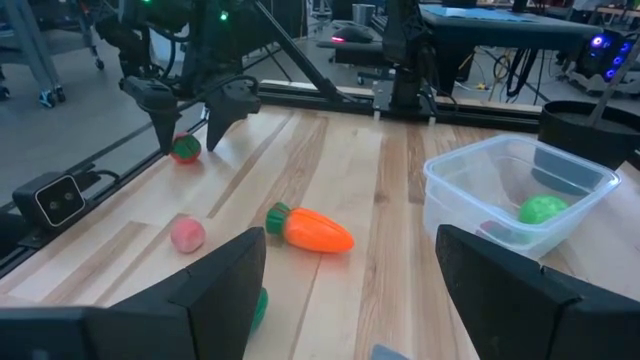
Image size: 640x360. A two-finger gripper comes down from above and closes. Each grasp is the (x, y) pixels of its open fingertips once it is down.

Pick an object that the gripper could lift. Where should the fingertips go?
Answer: [[161, 248], [216, 233]]

